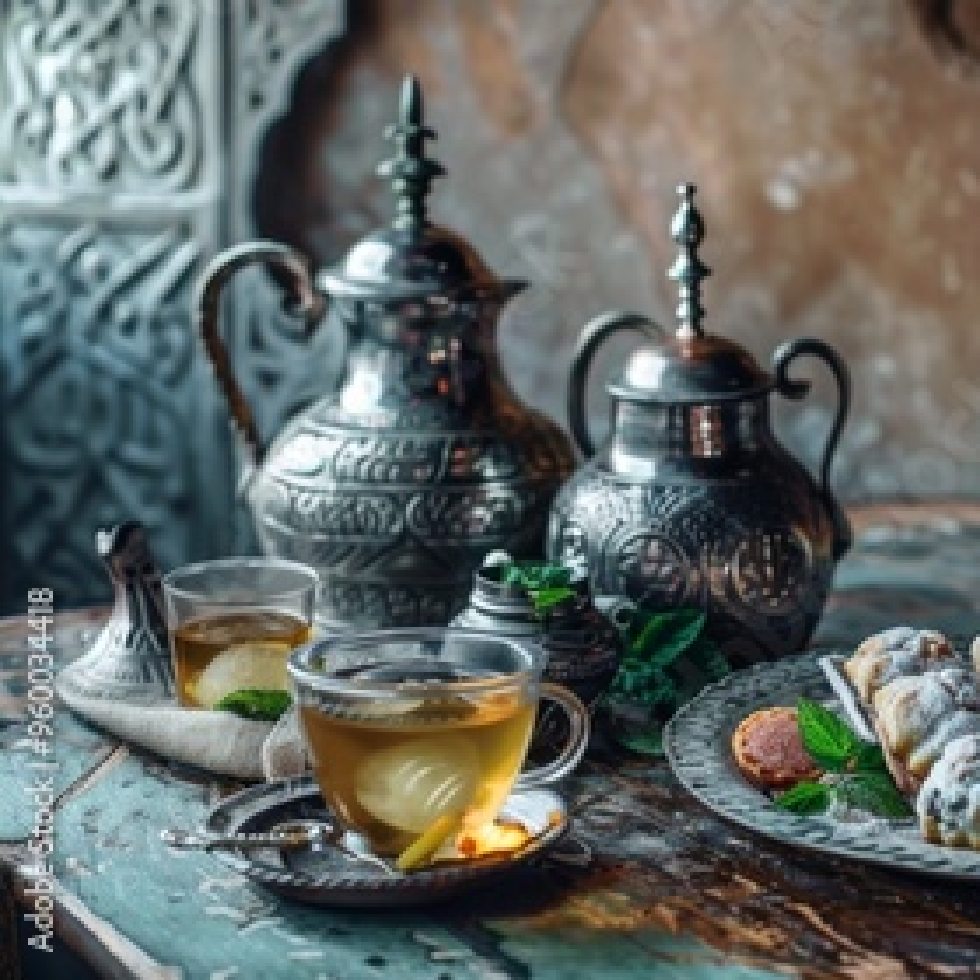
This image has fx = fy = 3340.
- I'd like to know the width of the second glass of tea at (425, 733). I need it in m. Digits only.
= 0.085
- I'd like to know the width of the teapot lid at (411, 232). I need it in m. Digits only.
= 0.091
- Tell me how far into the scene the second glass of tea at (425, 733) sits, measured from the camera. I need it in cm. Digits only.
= 120.6
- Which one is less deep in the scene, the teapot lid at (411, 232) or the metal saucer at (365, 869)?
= metal saucer
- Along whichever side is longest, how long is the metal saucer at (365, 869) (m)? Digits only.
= 0.135
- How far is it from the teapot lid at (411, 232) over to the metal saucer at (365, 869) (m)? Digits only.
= 0.399
